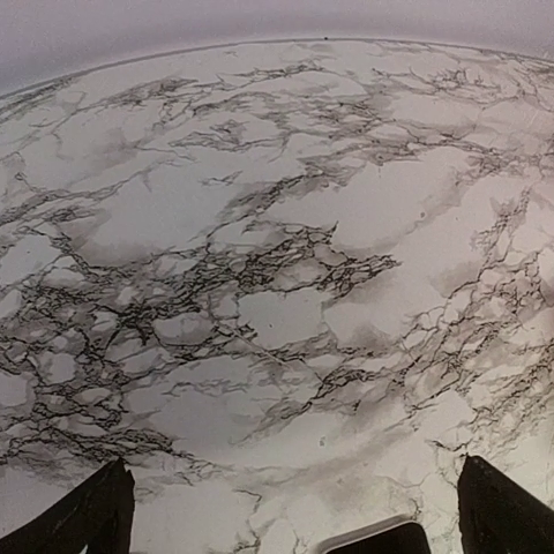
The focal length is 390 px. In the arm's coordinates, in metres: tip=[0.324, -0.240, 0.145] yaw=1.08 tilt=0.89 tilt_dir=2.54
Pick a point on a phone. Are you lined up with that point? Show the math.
Phone: pixel (403, 539)
Where the gripper would land if it went straight down: (266, 473)
Gap right in the picture ≈ 0.082 m
Gap up in the picture ≈ -0.047 m
Picture right, in the arm's axes = (cos(yaw), sin(yaw)) = (cos(1.08), sin(1.08)) = (0.471, 0.882)
Picture up, in the arm's axes = (-sin(yaw), cos(yaw)) = (-0.882, 0.471)
Move = gap right * picture right + gap up * picture up = 0.082 * (0.471, 0.882) + (-0.047) * (-0.882, 0.471) = (0.080, 0.050) m
New position = tip + move = (0.324, -0.240) + (0.080, 0.050) = (0.404, -0.190) m
Distance to move = sqrt(0.080^2 + 0.050^2) = 0.094 m
Lined up (within 0.02 m)? 0.094 >= 0.02, so no
